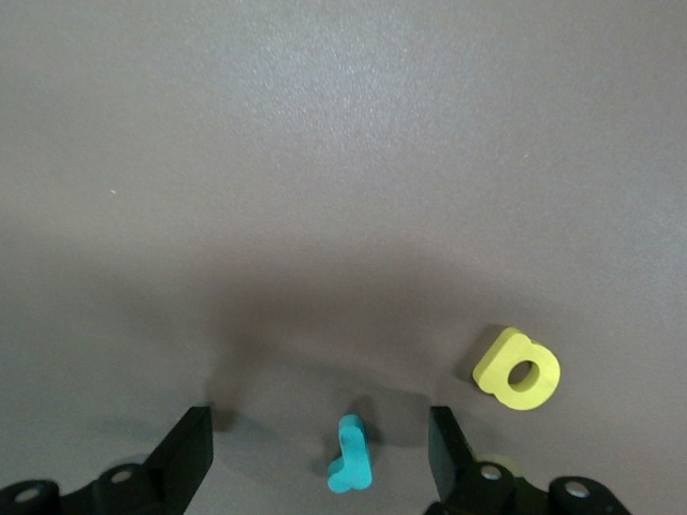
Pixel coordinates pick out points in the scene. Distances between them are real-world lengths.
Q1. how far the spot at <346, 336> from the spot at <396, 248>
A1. Approximately 3.5 cm.

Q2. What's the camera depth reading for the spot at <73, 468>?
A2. 15.3 cm.

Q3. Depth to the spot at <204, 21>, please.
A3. 12.8 cm or so.

